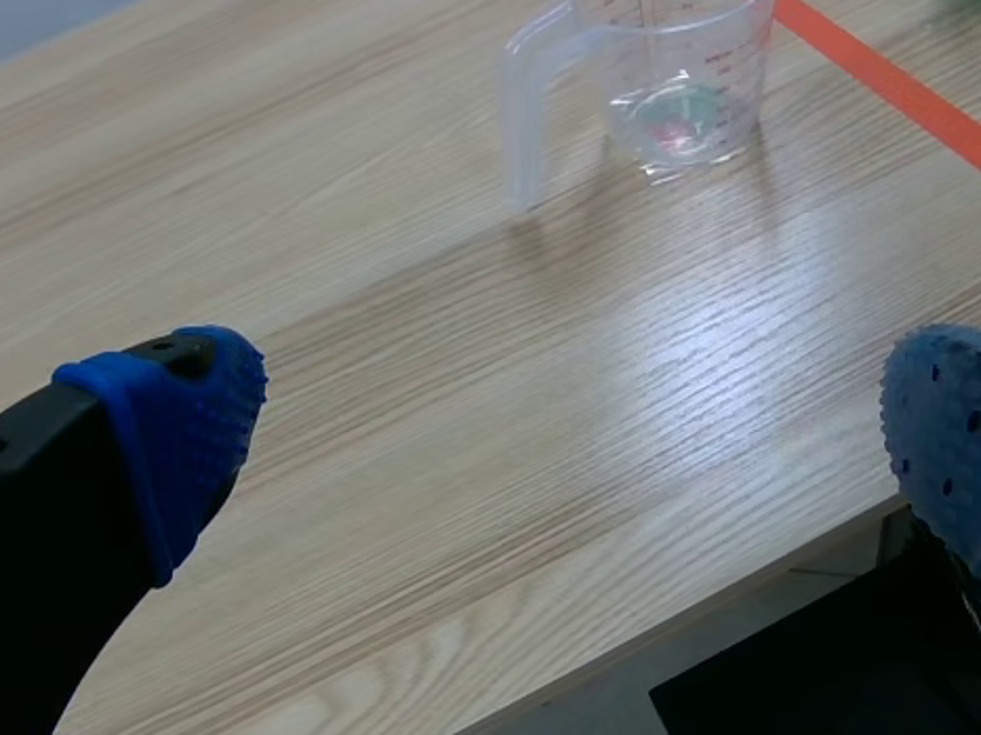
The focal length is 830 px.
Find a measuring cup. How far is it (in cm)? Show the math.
Position in the image: (672, 34)
Edges: (506, 61), (765, 54)
Size in the image = sqrt((765 - 506)^2 + (61 - 54)^2) = 259 px
Physical size ≈ 11.0 cm
Depth = focal length * physical size / size in the image = 830 * 11.0 / 259 = 35.3 cm
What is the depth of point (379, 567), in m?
0.306
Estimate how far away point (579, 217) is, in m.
0.388
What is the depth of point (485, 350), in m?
0.354
